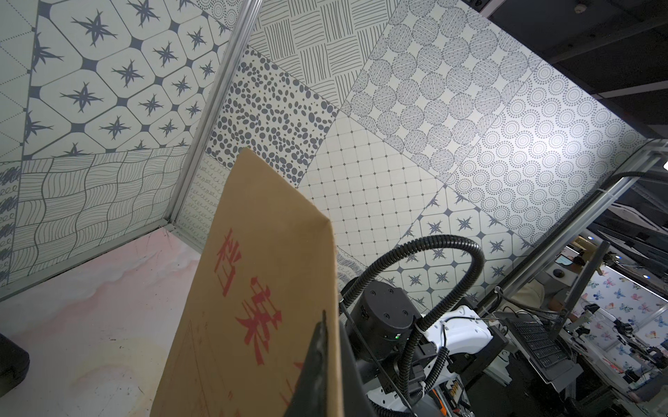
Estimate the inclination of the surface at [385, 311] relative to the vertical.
80°

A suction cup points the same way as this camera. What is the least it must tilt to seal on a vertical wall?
19°

